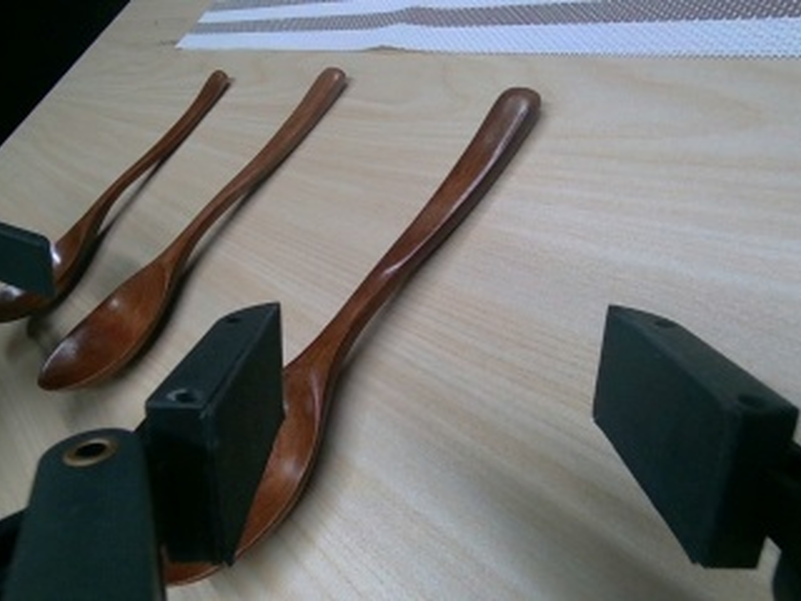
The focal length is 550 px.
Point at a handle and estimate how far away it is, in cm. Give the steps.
Pixel: (511, 118)
Edges: (321, 366), (534, 91)
Span in the image = √((534 − 321)² + (366 − 91)²) = 348 px
Physical span ≈ 11.1 cm
Distance from the camera = focal length × physical span ÷ span in the image = 550 × 11.1 ÷ 348 = 17.5 cm
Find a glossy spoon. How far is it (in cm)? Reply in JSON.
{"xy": [108, 336], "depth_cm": 21.7}
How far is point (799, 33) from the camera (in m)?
0.146
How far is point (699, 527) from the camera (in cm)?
6.9
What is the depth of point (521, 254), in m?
0.156
